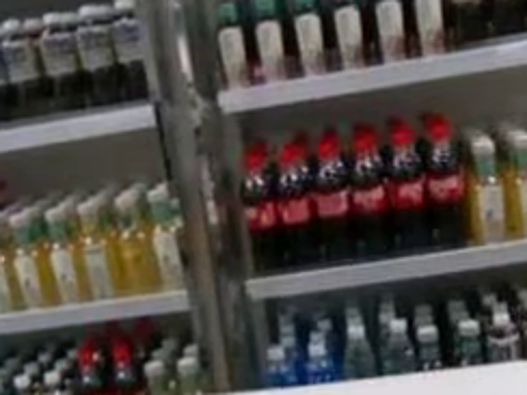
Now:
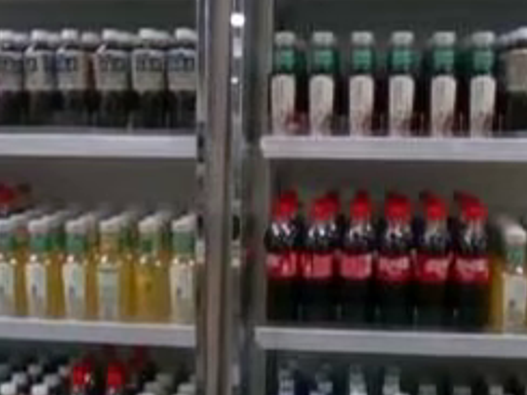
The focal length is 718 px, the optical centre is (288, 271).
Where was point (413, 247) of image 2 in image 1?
[385, 175]
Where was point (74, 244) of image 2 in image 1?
[56, 232]
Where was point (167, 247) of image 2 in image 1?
[146, 218]
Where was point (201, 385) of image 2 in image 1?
[204, 344]
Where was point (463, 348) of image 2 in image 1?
[450, 265]
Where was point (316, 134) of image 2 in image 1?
[272, 81]
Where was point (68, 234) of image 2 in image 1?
[48, 223]
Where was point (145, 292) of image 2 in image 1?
[134, 265]
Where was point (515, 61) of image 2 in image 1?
out of view
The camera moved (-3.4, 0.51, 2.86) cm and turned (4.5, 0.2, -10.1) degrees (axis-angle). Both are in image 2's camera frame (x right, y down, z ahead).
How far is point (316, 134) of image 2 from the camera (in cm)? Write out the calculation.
Match in image 1: (272, 81)
Lens distortion: small
Without the rotation = (272, 81) rotated by (-4.5, -0.2, 10.1) degrees = (298, 140)
Disparity in x = 298 − 316 = -18 px
Pixels from centre = 298 − 288 = 10 px
Depth = (focal length × move right − pixels from centre × move ahead) / disparity = (718 × (-3.4) − 10 × 2.86) / (-18) = (-2441.2 − 28.6) / (-18) = -2469.8 / (-18) = 137.2 cm
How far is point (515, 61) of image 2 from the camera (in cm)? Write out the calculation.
Match in image 1: out of view, so can't triangulate
Depth by eye ≈ 129.8 cm
